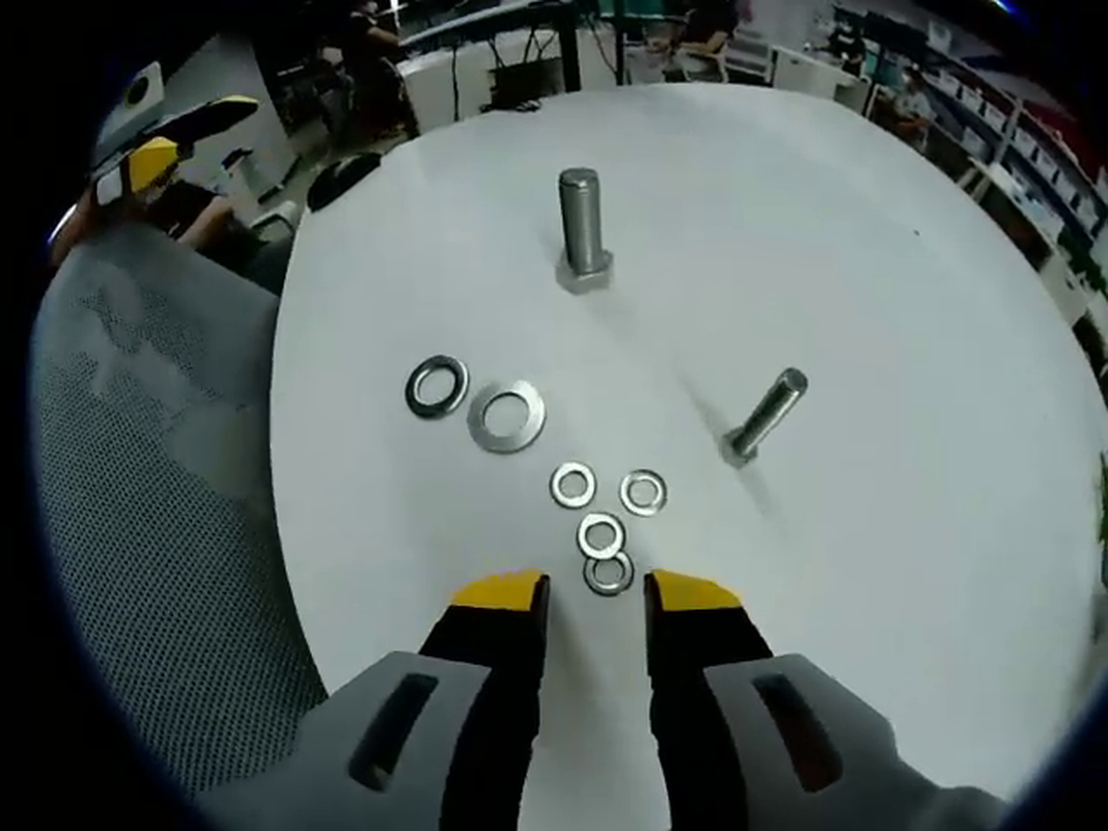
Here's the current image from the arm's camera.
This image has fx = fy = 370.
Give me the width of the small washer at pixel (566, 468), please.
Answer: Around 0.7 inches across.
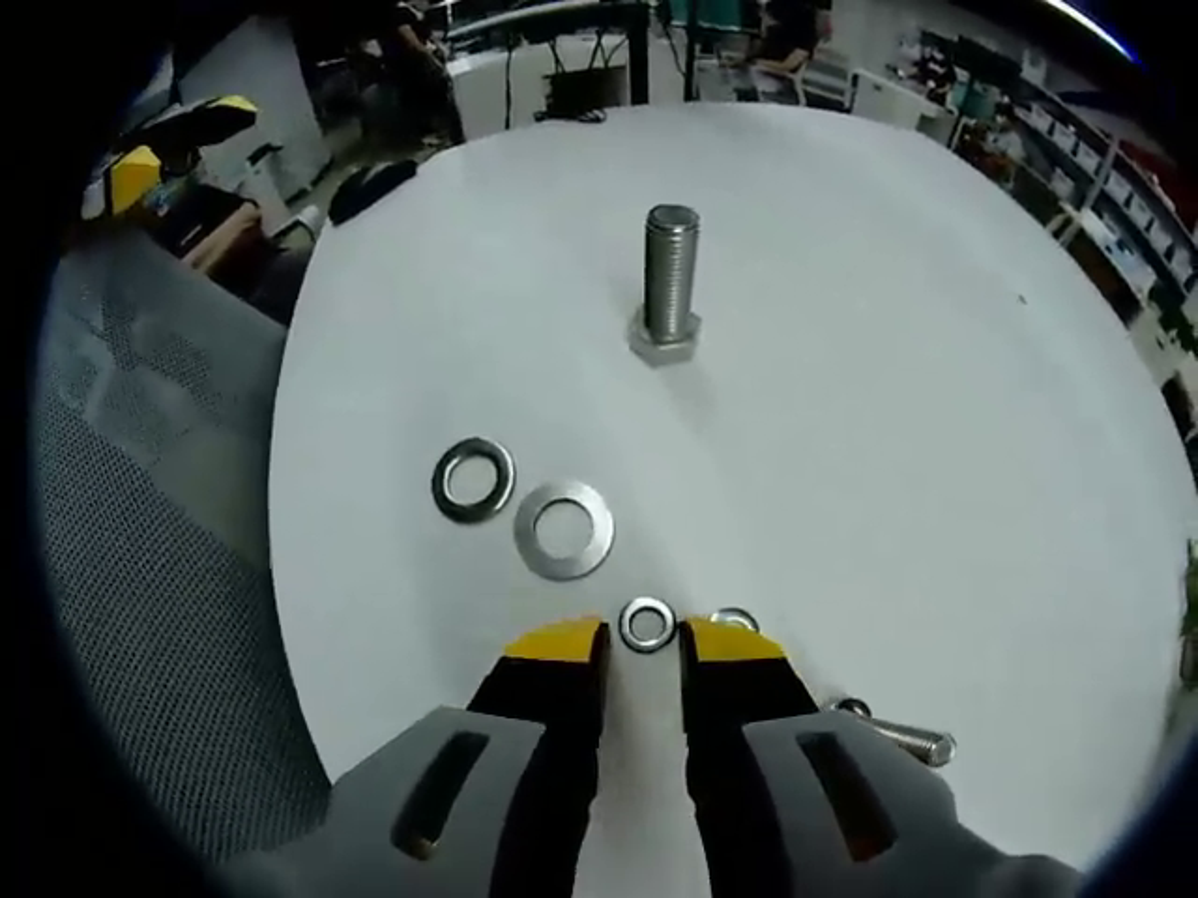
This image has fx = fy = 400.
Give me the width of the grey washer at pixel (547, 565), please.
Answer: Around 1.4 inches across.
